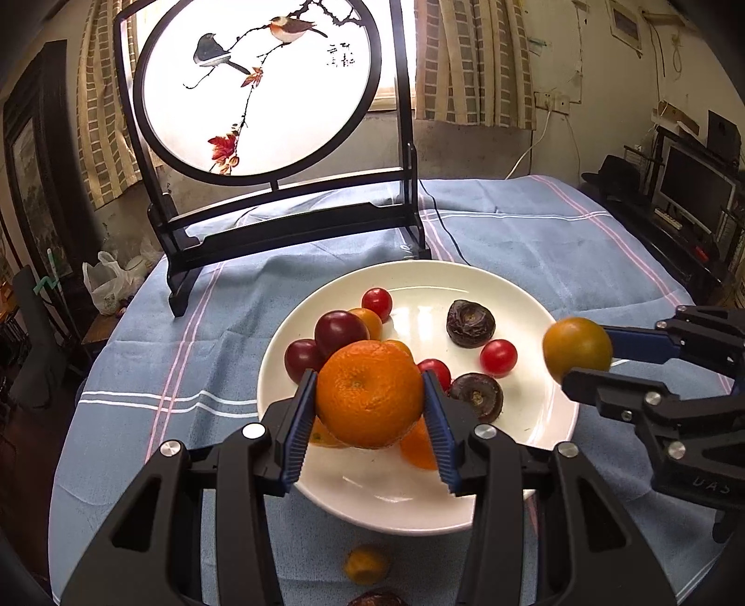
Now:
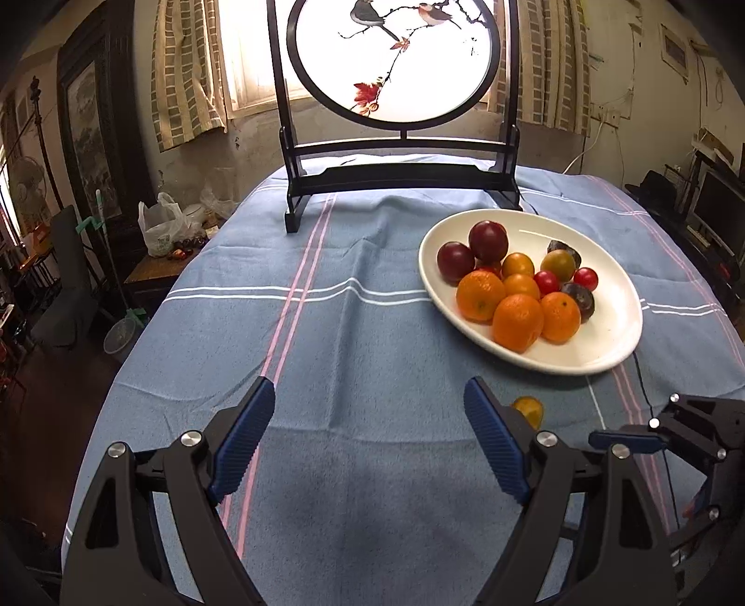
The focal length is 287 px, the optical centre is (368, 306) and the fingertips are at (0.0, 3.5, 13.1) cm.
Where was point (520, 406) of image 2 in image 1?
[350, 563]
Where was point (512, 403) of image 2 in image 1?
[348, 555]
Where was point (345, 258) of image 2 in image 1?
[209, 356]
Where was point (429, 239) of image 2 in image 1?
[285, 328]
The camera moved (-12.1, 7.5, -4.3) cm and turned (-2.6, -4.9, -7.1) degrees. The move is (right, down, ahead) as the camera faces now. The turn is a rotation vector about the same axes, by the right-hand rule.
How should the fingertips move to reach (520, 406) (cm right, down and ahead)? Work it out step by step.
In image 1: (350, 563)
Lens distortion: too large to triangulate
Depth by eye ≈ 16.8 cm
Right of the camera ≈ 10.4 cm
Down from the camera ≈ 6.8 cm
From the fingertips = (right, down, depth) - fingertips = (10.4, 6.8, 16.8) - (0.0, 3.5, 13.1) = (10.4, 3.3, 3.7) cm
Would closing now pinch that exact spot? no
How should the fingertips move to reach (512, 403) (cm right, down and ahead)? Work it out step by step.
In image 1: (348, 555)
Lens distortion: too large to triangulate
Depth by eye ≈ 17.7 cm
Right of the camera ≈ 10.3 cm
Down from the camera ≈ 6.9 cm
From the fingertips = (right, down, depth) - fingertips = (10.3, 6.9, 17.7) - (0.0, 3.5, 13.1) = (10.3, 3.4, 4.6) cm
Would closing now pinch that exact spot? no
